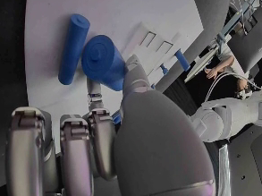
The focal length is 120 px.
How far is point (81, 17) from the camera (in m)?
0.07
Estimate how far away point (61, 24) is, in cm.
7.2
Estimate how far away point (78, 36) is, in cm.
7.1
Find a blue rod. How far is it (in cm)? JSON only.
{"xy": [73, 48], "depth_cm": 7.5}
